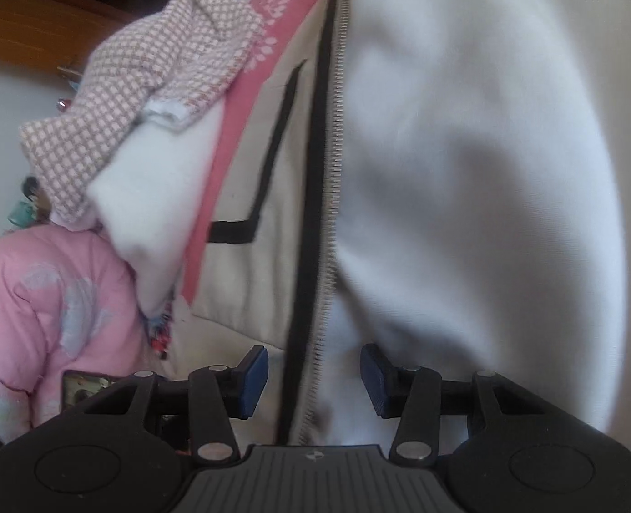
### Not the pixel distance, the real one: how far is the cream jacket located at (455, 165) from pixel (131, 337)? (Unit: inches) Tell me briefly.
Roughly 15 inches.

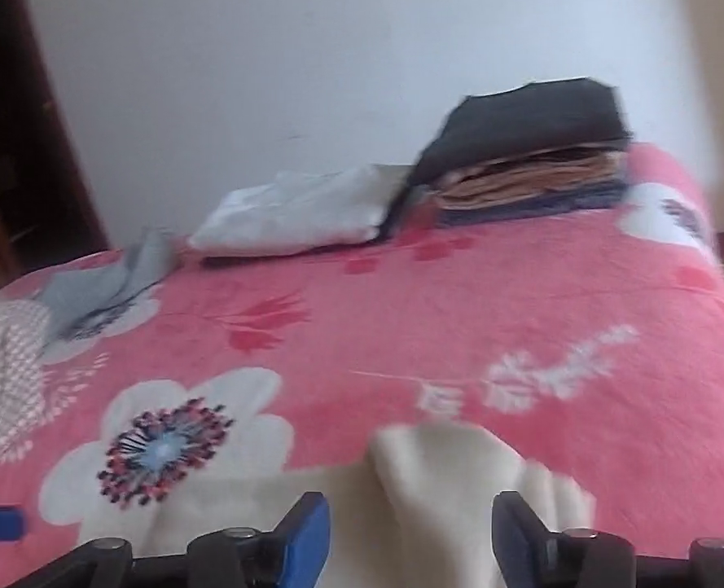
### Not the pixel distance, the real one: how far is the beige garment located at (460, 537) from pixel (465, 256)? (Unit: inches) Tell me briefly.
Roughly 18 inches.

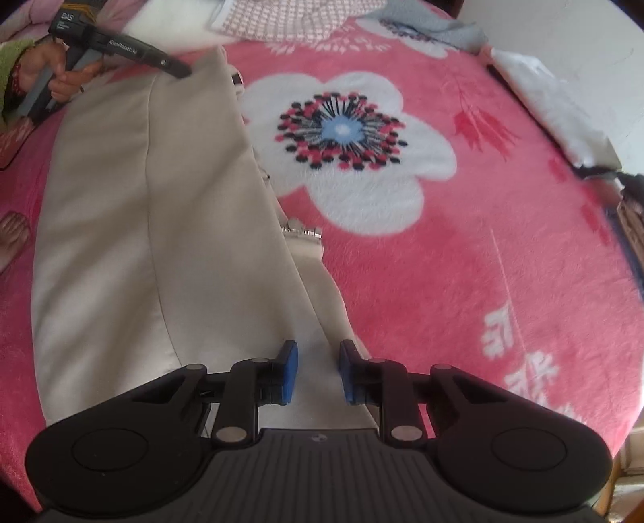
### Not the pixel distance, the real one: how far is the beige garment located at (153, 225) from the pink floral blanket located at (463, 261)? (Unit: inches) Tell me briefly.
Roughly 9 inches.

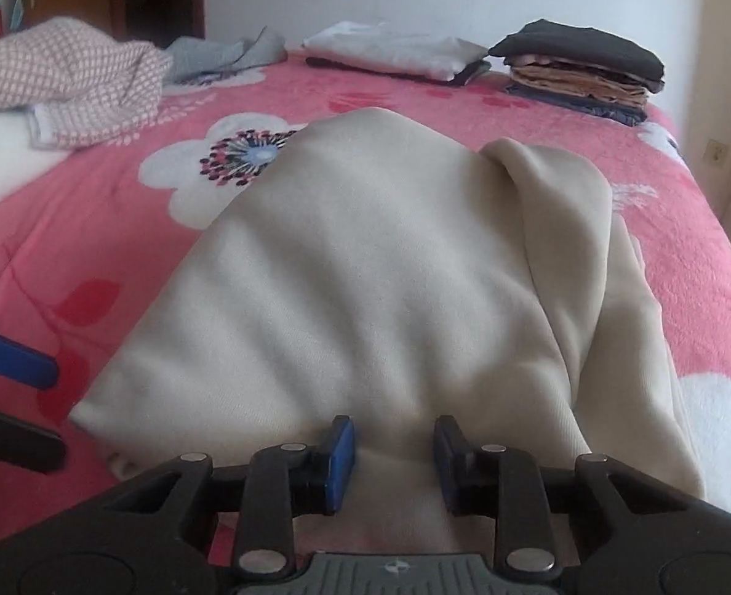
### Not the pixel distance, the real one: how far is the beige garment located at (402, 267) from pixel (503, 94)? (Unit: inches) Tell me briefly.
Roughly 24 inches.

